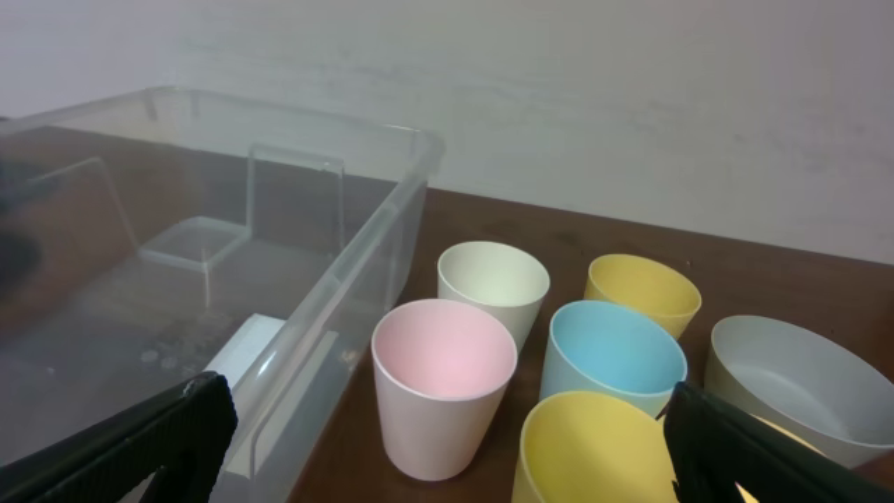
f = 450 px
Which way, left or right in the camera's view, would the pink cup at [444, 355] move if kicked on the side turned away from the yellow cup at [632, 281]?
Right.
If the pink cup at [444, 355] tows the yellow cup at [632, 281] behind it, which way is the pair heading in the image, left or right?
Left.
